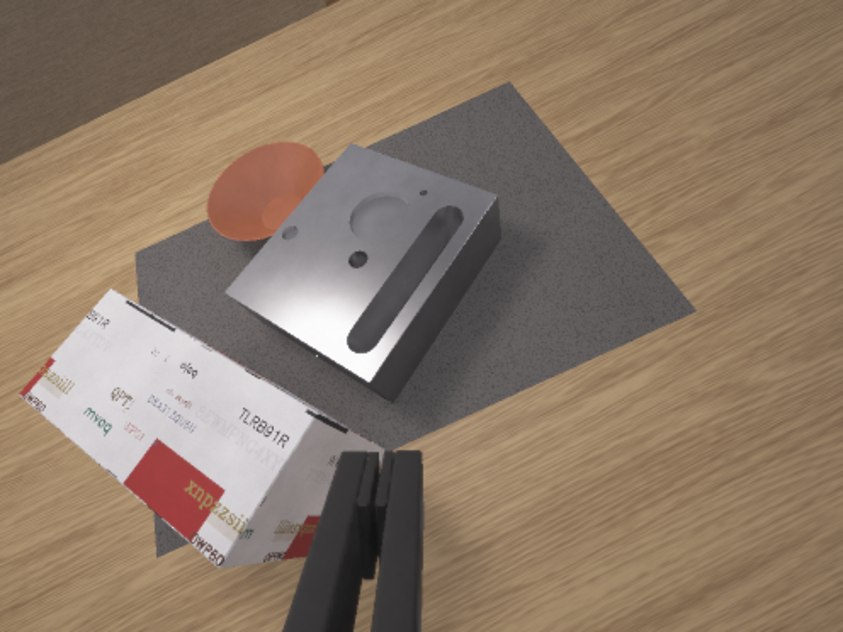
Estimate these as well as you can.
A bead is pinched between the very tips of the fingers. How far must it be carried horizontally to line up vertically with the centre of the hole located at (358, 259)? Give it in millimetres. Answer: 212 mm
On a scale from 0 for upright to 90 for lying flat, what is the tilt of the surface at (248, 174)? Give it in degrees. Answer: 46°
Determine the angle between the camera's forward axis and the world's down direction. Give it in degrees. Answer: 29°
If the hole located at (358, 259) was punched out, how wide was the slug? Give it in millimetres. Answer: 17 mm
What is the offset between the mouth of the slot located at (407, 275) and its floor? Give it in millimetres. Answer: 48 mm
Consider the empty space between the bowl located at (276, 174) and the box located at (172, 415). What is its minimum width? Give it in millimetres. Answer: 106 mm
